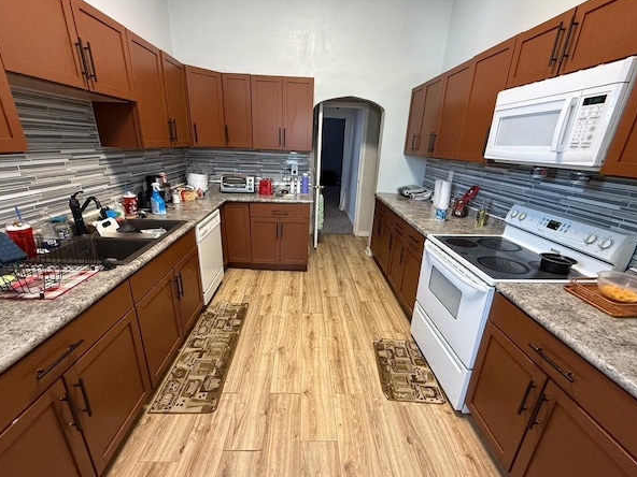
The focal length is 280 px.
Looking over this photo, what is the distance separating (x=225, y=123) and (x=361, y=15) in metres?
1.95

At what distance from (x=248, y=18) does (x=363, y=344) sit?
3621 mm

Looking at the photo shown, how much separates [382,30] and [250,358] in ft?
12.1

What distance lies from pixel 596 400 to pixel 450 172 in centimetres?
263

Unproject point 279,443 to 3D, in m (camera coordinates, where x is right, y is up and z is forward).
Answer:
(-0.21, -1.08, 1.46)

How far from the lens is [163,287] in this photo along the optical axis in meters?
1.72

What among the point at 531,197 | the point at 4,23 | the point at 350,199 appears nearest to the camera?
the point at 4,23

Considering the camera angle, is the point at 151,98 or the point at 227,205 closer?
the point at 151,98

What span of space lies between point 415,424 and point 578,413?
0.88 metres

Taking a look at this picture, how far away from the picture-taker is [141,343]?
149cm

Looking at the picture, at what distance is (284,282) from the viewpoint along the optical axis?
10.3 ft

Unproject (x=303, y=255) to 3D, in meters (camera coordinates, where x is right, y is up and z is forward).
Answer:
(-0.17, -0.20, 3.29)

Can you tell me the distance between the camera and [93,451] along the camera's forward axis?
1127 millimetres

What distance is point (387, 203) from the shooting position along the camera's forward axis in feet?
10.1

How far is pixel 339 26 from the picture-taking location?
10.7 feet

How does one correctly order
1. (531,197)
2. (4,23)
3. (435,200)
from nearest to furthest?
1. (4,23)
2. (531,197)
3. (435,200)

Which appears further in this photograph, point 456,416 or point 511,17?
point 511,17

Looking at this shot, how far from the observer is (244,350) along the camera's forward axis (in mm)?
2100

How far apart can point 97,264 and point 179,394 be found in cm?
94

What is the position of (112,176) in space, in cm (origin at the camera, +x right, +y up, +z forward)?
(-166, 49, 227)

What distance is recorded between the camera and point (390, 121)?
3588mm

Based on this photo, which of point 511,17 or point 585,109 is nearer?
point 585,109

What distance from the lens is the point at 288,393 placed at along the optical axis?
1758 mm
